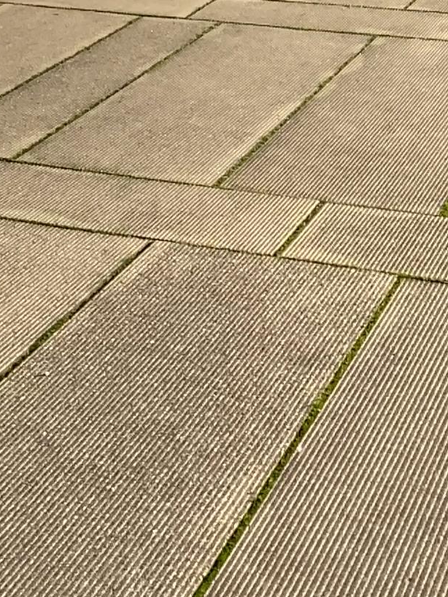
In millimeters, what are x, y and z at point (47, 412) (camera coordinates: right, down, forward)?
(-387, 252, 2619)

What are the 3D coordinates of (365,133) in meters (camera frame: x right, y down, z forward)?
(0.49, -0.57, 3.96)

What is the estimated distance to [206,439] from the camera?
8.12 ft

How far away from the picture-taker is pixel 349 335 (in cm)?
281

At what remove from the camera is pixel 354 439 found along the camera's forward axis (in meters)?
2.43

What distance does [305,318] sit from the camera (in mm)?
2893

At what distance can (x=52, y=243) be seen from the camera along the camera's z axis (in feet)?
11.1

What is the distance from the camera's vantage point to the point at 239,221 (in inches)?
134

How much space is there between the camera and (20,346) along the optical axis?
288cm

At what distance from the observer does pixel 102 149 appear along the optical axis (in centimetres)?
397

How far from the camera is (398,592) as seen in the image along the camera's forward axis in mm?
2029
